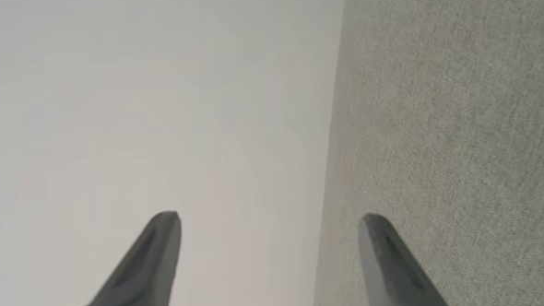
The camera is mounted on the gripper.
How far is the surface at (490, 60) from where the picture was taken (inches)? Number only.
6.6

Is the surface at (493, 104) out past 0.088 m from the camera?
yep

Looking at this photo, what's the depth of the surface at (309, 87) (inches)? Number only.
22.2

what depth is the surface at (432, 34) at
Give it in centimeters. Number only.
20.9

